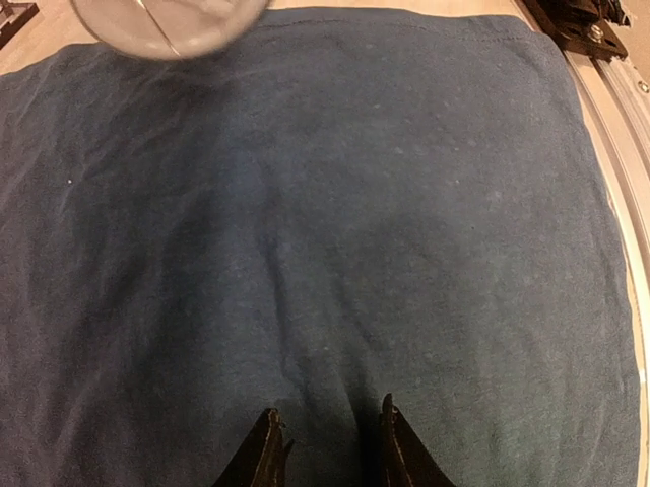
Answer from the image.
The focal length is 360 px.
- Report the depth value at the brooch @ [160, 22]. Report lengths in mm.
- Around 58 millimeters.
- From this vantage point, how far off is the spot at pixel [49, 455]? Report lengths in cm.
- Estimated at 8.8 centimeters.
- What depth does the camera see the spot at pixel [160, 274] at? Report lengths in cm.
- The spot at pixel [160, 274] sits about 11.3 centimeters away.
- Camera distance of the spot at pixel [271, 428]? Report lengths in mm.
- Approximately 81 millimeters.
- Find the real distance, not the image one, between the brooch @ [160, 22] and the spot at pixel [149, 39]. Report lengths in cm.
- It comes to 0.5 centimeters.
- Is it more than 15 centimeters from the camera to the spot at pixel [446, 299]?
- Nope.
